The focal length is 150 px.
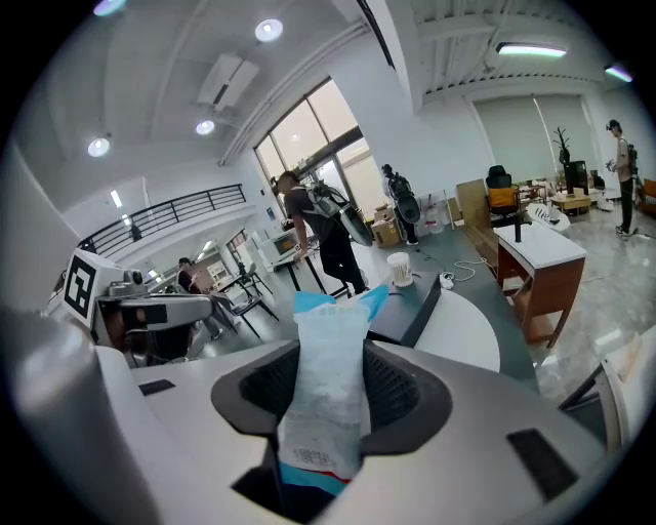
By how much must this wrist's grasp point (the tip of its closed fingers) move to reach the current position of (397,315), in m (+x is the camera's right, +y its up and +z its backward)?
(0.151, -0.055, -0.210)

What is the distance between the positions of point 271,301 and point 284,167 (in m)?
4.223

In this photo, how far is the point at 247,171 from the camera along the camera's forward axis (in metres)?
4.912

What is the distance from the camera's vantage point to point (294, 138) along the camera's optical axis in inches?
152.10

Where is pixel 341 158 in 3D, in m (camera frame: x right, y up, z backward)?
(0.290, 2.848, -3.643)

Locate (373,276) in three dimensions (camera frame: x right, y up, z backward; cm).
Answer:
(62.7, -15.4, -223.4)

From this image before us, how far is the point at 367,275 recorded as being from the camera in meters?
2.346

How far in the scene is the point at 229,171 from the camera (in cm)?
490.2

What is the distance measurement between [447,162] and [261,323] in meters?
4.537

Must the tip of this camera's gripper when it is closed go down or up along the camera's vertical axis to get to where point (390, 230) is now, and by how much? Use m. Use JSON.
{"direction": "up", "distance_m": 0.759}

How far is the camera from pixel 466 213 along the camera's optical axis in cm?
251.9

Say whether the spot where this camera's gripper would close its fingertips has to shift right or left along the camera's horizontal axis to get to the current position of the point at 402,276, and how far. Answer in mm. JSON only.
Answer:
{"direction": "right", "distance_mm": 198}

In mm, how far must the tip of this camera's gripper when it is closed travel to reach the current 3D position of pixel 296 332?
1866

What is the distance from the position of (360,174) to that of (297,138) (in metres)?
2.259

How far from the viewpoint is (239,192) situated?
5299 millimetres

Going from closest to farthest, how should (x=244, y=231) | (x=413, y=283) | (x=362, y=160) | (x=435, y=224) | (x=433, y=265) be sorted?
(x=413, y=283), (x=433, y=265), (x=435, y=224), (x=362, y=160), (x=244, y=231)

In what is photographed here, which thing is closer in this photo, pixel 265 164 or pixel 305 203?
pixel 305 203

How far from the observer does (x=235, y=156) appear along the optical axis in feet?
15.159

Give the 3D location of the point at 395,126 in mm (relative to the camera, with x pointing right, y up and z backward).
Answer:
(1338, 2904, -2465)

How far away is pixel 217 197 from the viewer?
4.576 metres

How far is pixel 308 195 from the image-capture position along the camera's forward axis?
3.960 feet

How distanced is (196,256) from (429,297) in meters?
8.331

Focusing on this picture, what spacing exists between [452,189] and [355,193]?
2341 millimetres

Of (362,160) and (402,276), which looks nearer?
(402,276)

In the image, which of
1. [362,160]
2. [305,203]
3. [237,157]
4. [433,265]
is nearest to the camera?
[305,203]

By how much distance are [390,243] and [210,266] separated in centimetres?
768.0

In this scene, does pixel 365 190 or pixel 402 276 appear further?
pixel 365 190
